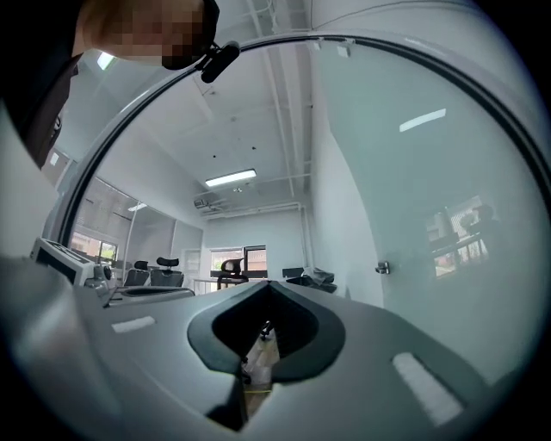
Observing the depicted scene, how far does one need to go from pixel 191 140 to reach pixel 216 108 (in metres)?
1.019

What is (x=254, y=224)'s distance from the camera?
13.660 feet

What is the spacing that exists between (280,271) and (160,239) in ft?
10.936

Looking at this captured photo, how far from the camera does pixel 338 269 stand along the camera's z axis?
172.2 centimetres

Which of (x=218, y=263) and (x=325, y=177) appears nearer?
(x=325, y=177)

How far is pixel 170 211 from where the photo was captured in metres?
2.970

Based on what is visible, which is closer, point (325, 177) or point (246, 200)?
point (325, 177)

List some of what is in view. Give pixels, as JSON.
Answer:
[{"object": "knob", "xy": [383, 269]}]

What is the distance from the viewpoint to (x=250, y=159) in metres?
3.097

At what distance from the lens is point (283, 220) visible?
400.4 cm

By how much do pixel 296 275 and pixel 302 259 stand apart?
47.2 cm

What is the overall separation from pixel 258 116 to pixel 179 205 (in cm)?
313.8

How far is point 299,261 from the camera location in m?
3.565

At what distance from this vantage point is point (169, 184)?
2.918 metres

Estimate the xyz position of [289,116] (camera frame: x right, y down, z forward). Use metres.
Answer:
(0.311, -1.932, 2.053)

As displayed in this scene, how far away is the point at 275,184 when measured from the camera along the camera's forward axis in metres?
4.130

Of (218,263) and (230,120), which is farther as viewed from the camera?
(218,263)

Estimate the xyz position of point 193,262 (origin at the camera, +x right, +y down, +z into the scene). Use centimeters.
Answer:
(-251.9, 134.4, 362.6)
